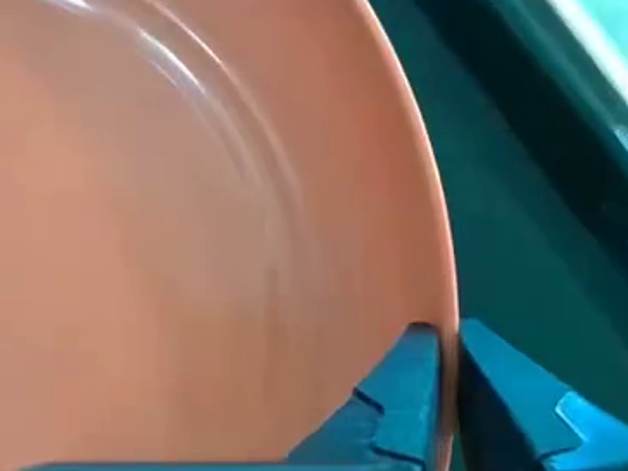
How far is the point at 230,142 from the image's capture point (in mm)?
131

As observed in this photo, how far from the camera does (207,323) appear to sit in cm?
13.2

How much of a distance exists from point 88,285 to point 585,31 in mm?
172

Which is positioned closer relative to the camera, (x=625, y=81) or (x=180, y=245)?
(x=180, y=245)

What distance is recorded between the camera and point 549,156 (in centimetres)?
18.1

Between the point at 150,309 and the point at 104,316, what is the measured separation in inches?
0.42

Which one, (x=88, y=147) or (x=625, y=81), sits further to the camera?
(x=625, y=81)

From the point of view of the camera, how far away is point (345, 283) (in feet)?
0.39

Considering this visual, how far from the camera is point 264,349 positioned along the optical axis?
0.13 metres

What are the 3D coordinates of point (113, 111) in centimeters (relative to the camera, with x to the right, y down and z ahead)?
(-4.6, -2.9, 13.9)

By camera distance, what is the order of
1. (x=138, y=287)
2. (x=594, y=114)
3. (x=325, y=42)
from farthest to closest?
1. (x=594, y=114)
2. (x=138, y=287)
3. (x=325, y=42)

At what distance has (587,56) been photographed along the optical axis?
176 mm

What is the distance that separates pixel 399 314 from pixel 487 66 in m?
0.11

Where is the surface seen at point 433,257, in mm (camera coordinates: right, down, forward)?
(22, 4, 102)

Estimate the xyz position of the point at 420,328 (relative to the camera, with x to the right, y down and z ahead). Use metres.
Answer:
(0.019, 0.017, 0.098)

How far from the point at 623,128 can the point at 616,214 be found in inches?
1.11

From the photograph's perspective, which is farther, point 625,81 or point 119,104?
point 625,81

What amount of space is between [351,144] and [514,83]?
95 millimetres

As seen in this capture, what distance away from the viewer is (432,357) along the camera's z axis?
3.35 inches

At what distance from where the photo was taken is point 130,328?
0.14m

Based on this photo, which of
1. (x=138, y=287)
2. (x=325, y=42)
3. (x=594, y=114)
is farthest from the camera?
(x=594, y=114)

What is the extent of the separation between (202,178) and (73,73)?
0.132 ft

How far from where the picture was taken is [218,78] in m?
0.13
